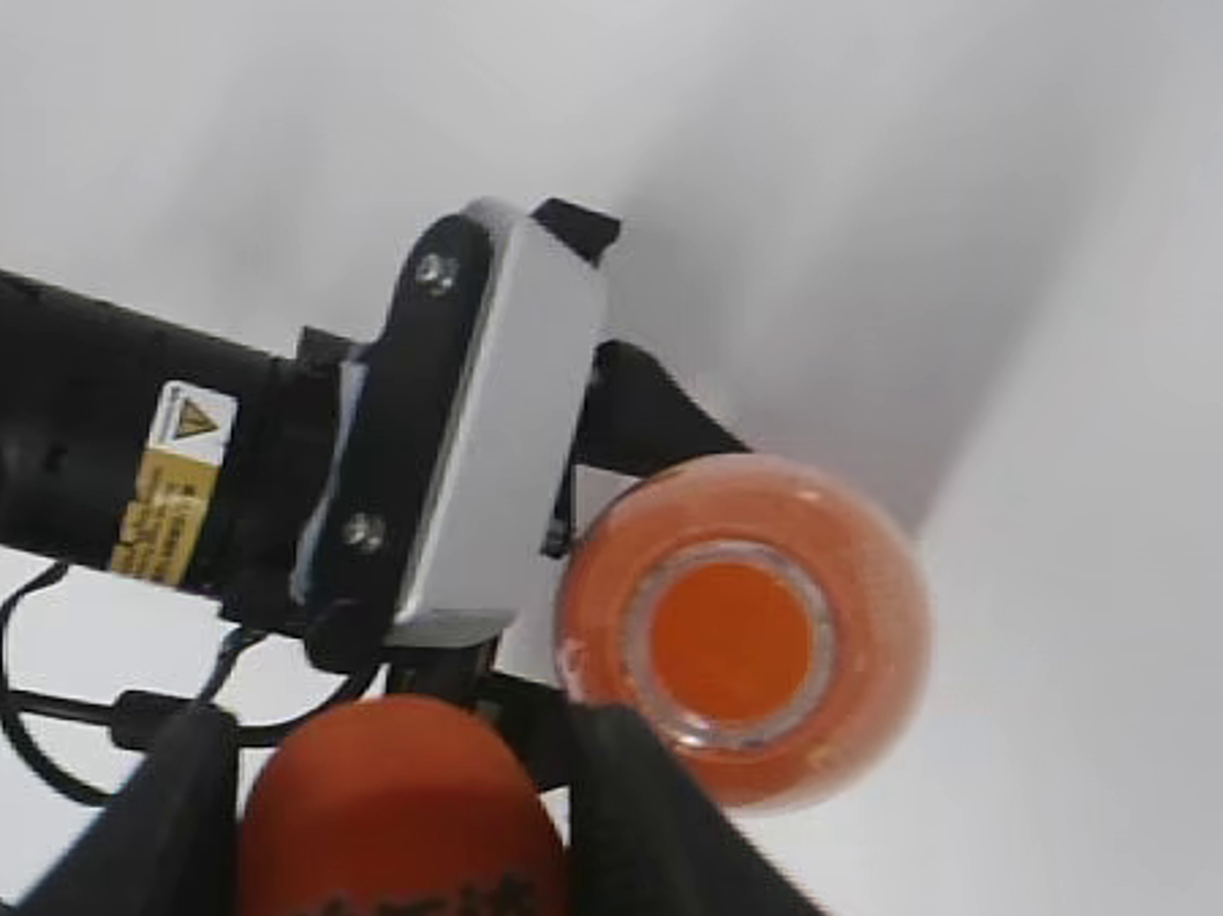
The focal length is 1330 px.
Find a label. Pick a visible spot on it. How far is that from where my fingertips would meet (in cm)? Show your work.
Where the fingertips would meet: pixel (408, 814), depth ≈ 12.1 cm
Label: pixel (194, 419), depth ≈ 27.0 cm
Forward = object depth − fingertip depth = 27.0 − 12.1 = 14.9 cm
Right of the fingertips ≈ -4.5 cm
Down from the fingertips ≈ -4.9 cm
Total distance = √(forward² + right² + down²) = √(14.9² + (-4.5)² + (-4.9)²) = 16.3 cm
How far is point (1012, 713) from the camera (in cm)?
37.6
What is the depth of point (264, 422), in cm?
27.4
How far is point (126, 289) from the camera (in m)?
0.463
